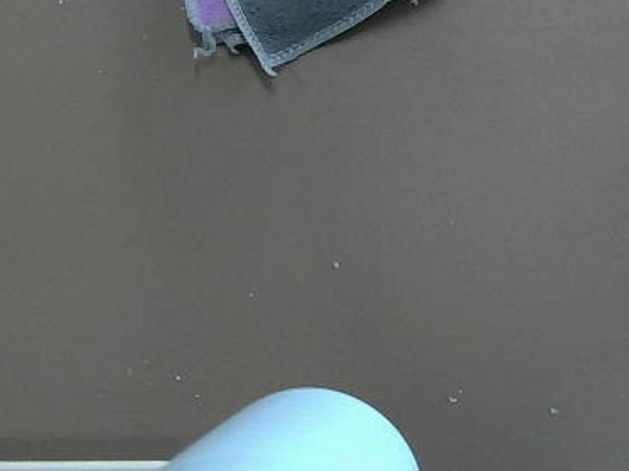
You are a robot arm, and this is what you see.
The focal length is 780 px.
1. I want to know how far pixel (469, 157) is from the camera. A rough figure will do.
around 38 centimetres
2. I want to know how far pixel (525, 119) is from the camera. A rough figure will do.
around 38 centimetres
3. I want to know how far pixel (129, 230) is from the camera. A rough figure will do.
around 42 centimetres
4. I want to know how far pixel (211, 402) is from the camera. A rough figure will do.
around 40 centimetres
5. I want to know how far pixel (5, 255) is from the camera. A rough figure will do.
around 43 centimetres
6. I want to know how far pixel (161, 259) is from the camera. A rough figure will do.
around 41 centimetres
